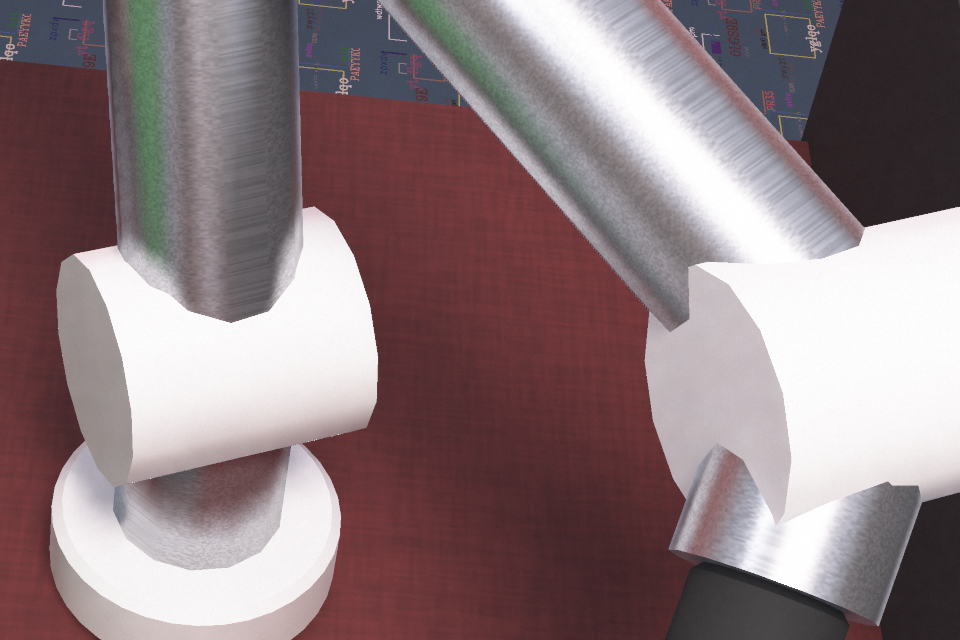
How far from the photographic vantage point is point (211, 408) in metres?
0.958

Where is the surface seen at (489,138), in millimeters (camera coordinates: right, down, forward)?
(5, -89, 1299)

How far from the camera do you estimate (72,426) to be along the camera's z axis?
113.0 centimetres

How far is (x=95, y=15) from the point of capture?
8.935ft

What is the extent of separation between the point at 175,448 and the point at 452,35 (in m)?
0.218

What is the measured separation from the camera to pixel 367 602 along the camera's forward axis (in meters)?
1.086

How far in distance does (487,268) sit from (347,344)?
0.877 ft

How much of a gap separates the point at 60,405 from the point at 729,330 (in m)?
0.433

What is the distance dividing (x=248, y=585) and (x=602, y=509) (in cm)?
17.7

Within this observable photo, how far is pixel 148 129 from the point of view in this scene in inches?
36.38

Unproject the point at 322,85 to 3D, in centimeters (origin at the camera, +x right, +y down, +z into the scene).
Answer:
(-16.0, -23.8, 269.8)

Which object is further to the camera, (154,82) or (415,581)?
(415,581)

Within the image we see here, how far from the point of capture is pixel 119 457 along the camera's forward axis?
971mm

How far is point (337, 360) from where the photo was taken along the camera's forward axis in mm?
973

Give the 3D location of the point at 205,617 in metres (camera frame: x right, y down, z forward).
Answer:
(-0.106, 0.115, 1.027)

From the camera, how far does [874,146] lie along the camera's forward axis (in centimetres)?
120.0

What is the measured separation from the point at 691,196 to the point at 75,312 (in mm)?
286

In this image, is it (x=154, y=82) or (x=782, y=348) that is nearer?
(x=782, y=348)

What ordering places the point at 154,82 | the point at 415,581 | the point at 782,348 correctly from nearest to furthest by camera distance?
the point at 782,348 < the point at 154,82 < the point at 415,581

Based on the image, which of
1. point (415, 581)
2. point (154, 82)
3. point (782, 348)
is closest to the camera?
point (782, 348)

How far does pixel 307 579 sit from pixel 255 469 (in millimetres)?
62

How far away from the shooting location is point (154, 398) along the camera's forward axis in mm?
946
